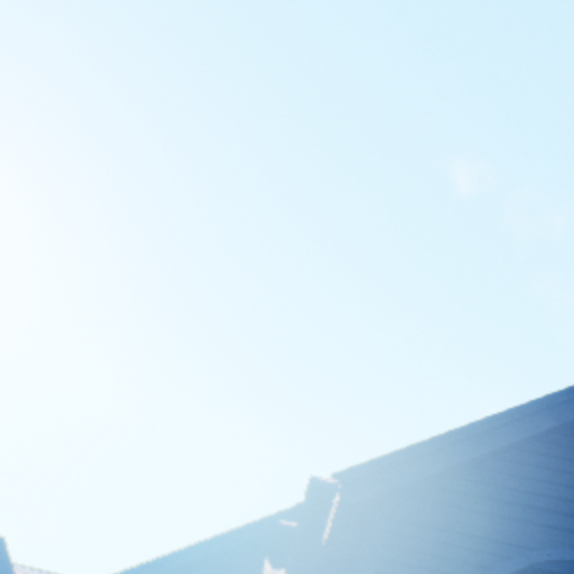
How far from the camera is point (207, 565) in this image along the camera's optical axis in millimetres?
12150

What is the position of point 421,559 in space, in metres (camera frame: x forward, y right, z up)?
(6.09, 1.26, -2.63)

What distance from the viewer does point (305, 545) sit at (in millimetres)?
6301

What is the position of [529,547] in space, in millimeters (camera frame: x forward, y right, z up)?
(6418, 2300, -2579)

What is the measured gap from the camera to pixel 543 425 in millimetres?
7150

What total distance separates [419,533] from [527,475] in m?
1.55

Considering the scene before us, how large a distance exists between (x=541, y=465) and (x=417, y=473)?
181 centimetres

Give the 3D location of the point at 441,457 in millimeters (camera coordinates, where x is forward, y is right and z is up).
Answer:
(6550, 1479, -1743)

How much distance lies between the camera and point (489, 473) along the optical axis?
717cm

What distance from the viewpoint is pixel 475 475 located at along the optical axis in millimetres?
7112

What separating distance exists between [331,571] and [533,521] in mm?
2104

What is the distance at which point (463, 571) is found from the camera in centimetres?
605

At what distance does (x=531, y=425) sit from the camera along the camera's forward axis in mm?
7125

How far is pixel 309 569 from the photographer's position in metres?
6.56

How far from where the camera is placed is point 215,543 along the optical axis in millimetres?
12155
